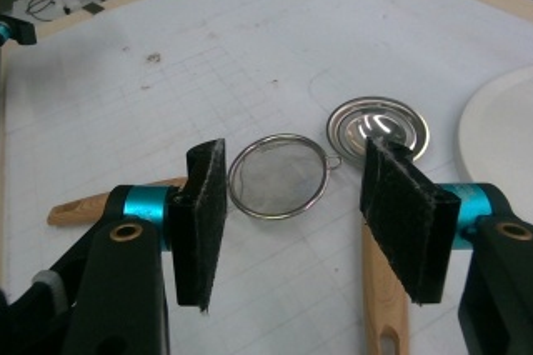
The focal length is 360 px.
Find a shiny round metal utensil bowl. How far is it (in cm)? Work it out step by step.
Location: (372, 117)
Opposite edges: (329, 135), (425, 123)
Apparent size = sqrt((425 - 329)^2 + (135 - 123)^2) = 97 px
Actual size: about 7.0 cm
Distance = focal length * actual size / apparent size = 360 * 7.0 / 97 = 26.0 cm
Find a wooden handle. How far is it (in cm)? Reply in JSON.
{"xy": [383, 292], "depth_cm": 18.4}
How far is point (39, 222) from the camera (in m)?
0.278
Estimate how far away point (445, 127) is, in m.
0.272
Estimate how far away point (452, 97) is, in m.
0.292
